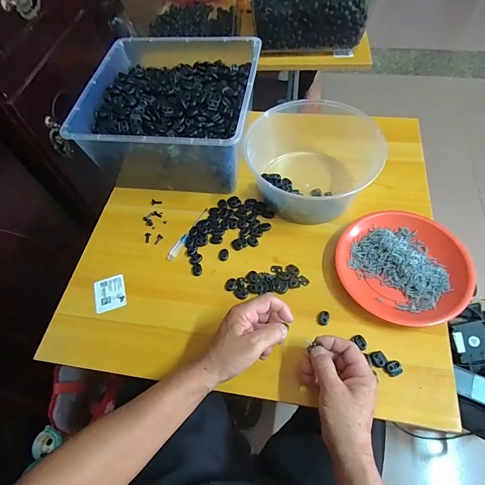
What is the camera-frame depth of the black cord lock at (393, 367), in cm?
43.6
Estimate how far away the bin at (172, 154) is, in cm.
63.8
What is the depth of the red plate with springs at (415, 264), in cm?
49.6
